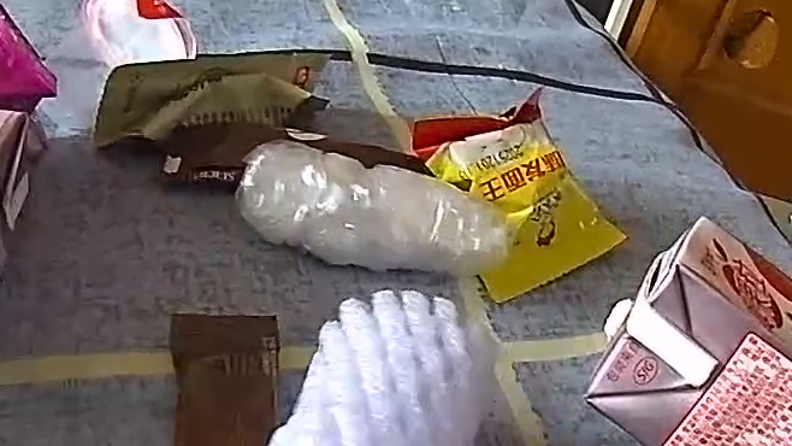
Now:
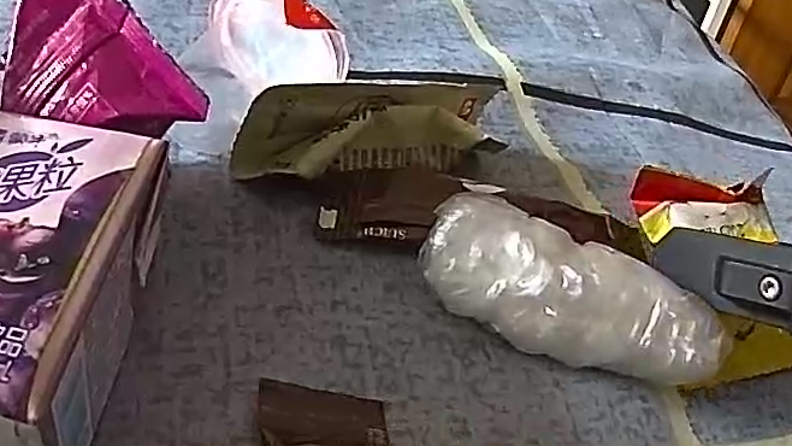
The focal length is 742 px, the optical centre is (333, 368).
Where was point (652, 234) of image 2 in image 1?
[444, 163]
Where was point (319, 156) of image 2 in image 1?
[163, 120]
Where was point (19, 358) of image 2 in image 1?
out of view
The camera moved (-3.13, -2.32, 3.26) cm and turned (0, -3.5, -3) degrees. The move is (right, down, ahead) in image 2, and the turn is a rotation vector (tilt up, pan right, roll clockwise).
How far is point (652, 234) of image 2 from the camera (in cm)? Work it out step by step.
Match in image 1: (444, 163)
Lens distortion: too large to triangulate
Estimated depth ≈ 17.5 cm
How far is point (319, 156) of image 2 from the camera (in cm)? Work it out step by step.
Match in image 1: (163, 120)
Lens distortion: too large to triangulate
Estimated depth ≈ 18.2 cm
